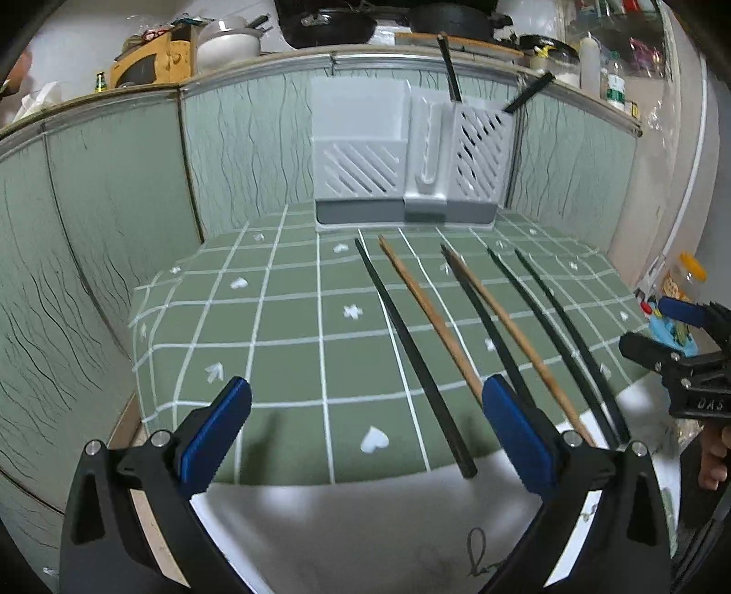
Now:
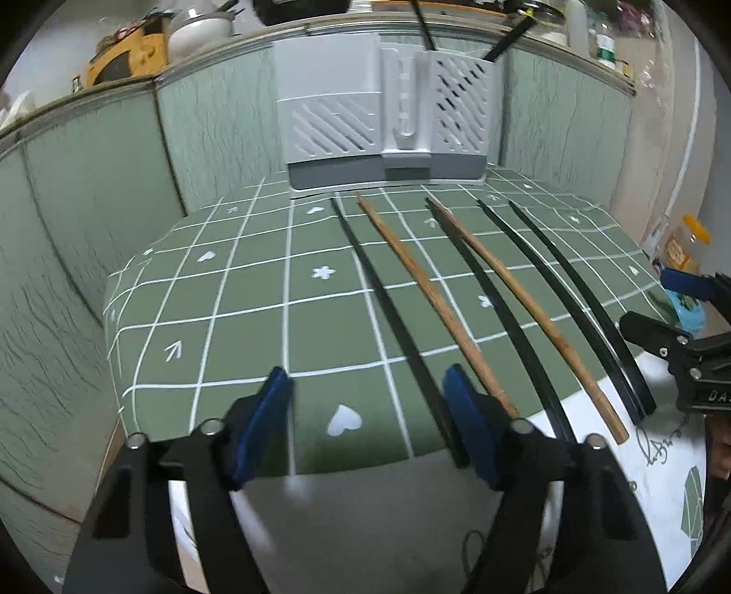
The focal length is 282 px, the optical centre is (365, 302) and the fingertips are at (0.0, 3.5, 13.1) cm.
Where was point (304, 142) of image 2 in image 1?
[332, 181]
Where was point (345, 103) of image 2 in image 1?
[374, 148]
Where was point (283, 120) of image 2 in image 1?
[315, 157]
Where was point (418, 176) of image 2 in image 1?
[434, 219]
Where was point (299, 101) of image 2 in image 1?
[331, 141]
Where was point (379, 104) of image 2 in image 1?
[405, 152]
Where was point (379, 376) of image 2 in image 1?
[403, 404]
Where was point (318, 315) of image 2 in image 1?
[350, 351]
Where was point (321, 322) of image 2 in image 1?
[352, 357]
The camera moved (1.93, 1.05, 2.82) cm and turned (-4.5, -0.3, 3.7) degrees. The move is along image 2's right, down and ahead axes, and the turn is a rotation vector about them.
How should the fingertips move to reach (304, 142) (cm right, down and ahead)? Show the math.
Match in image 1: (332, 181)
Lens distortion: too large to triangulate
Estimated depth ≈ 24.9 cm
Right of the camera ≈ -6.2 cm
Down from the camera ≈ -16.3 cm
Offset = (right, down, depth) - fingertips = (-6.2, -16.3, 24.9) - (0.0, 3.5, 13.1) = (-6.2, -19.8, 11.8) cm
Between the fingers? no
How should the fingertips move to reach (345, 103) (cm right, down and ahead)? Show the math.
Match in image 1: (374, 148)
Lens distortion: too large to triangulate
Estimated depth ≈ 22.8 cm
Right of the camera ≈ -1.9 cm
Down from the camera ≈ -19.7 cm
Offset = (right, down, depth) - fingertips = (-1.9, -19.7, 22.8) - (0.0, 3.5, 13.1) = (-1.9, -23.2, 9.7) cm
Between the fingers? no
